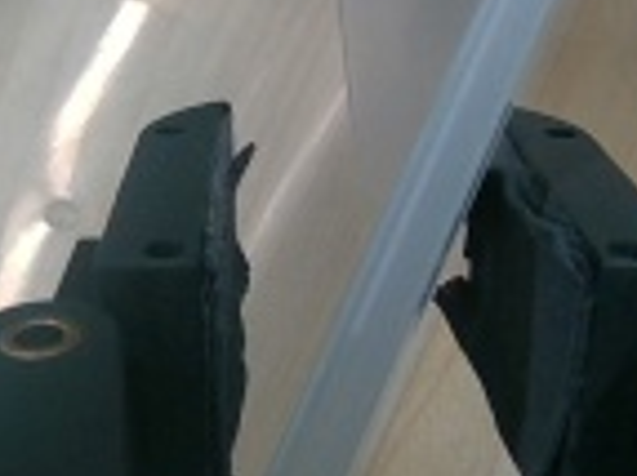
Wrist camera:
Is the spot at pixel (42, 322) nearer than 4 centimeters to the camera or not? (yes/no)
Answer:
No
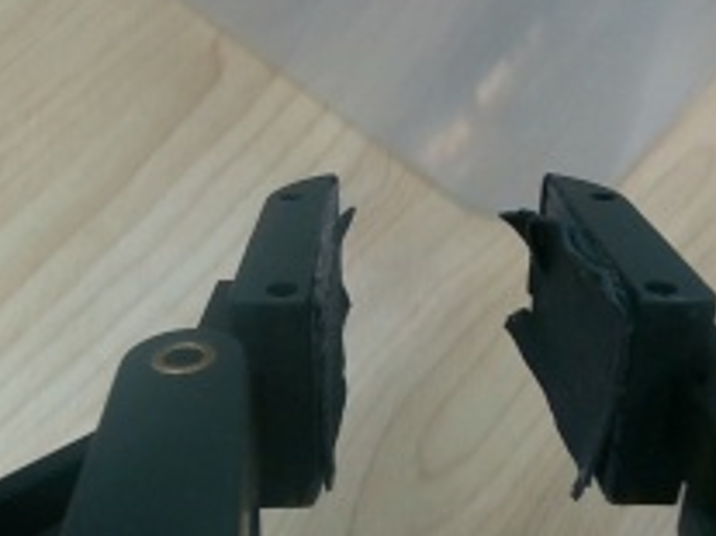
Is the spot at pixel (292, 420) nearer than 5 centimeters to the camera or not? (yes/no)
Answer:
No
